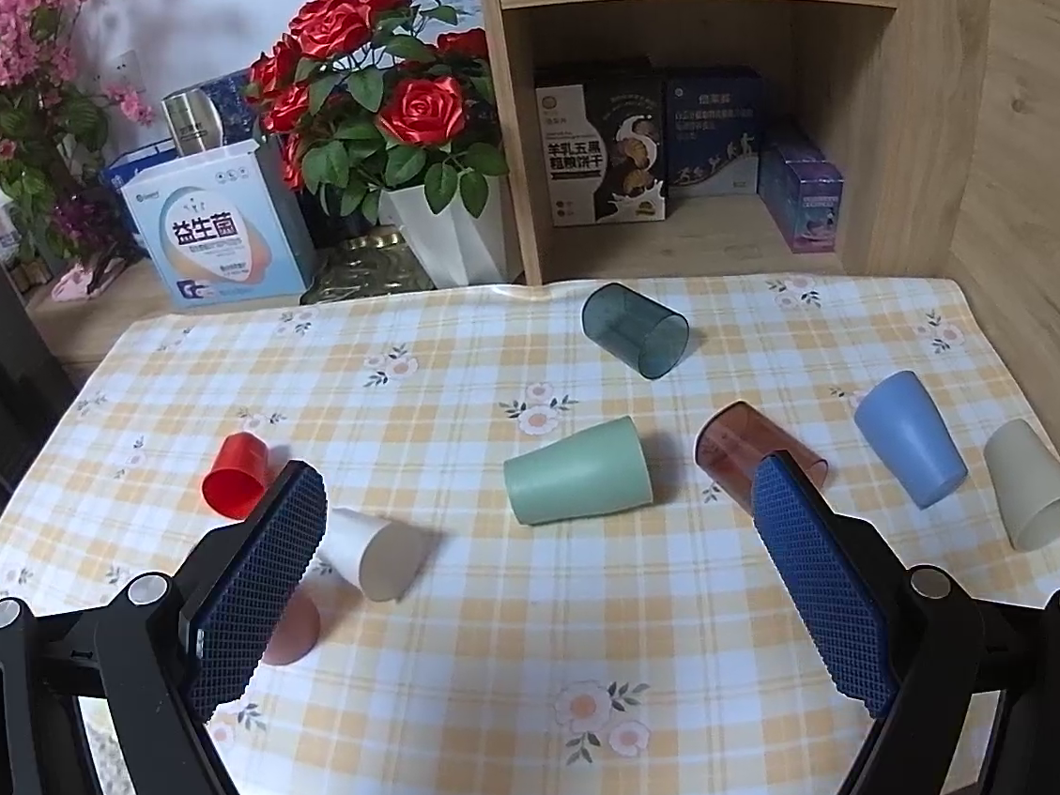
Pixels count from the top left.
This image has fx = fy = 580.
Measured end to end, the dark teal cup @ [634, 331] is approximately 4.5 in.
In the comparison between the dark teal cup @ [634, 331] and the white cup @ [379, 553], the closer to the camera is the white cup.
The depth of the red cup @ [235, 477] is 19.1 in.
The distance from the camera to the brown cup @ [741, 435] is 16.5 in.
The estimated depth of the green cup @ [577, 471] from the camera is 16.5 in.
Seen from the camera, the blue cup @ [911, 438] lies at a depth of 15.5 in.
